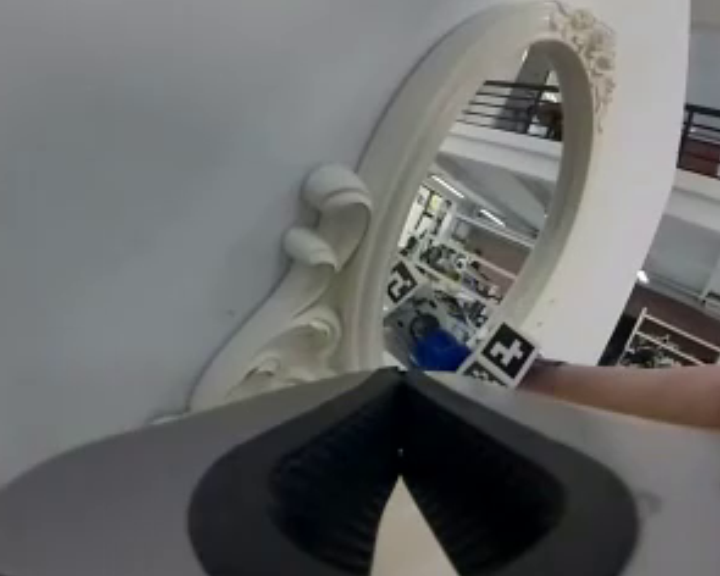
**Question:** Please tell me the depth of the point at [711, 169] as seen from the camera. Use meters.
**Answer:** Roughly 2.667 meters

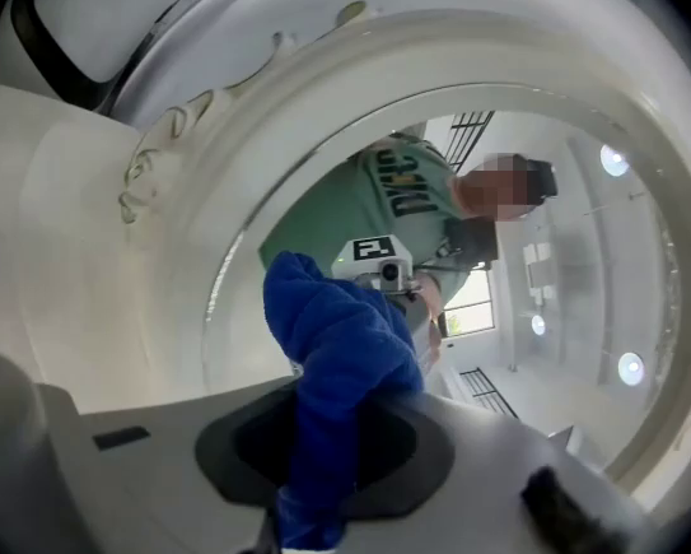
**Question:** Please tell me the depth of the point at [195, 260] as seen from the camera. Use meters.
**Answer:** Roughly 0.113 meters

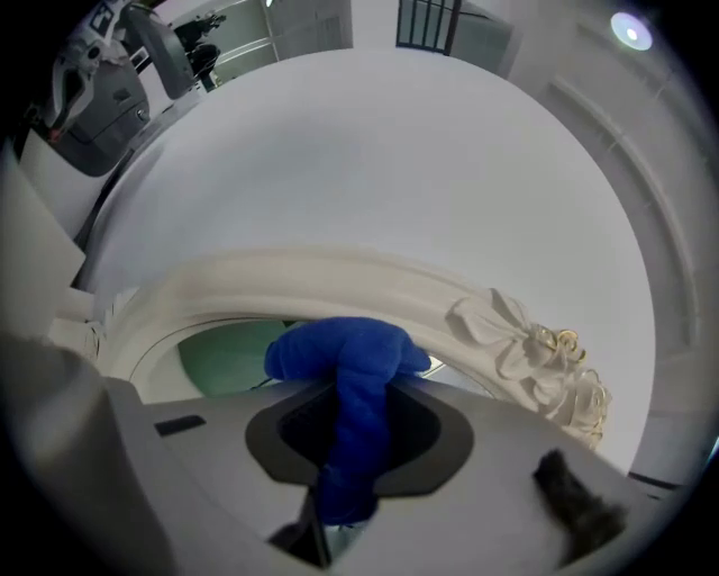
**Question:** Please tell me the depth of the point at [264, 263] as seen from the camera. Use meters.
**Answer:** Roughly 0.099 meters

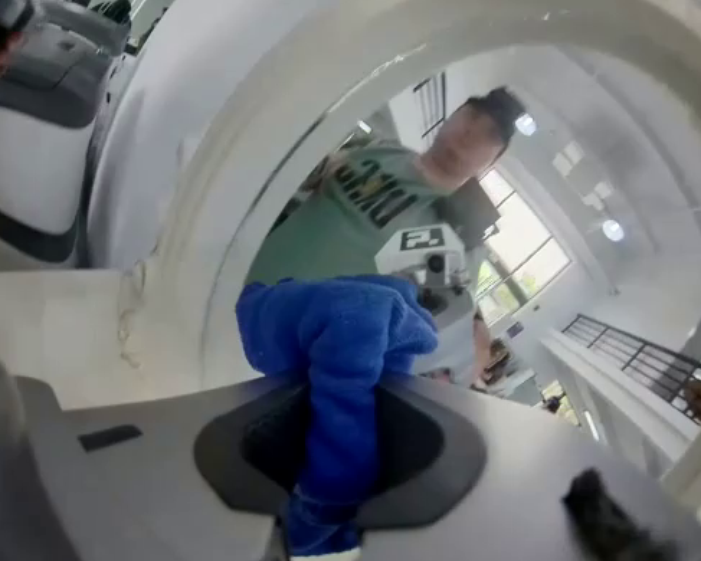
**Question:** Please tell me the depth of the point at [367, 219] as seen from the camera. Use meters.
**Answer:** Roughly 0.584 meters

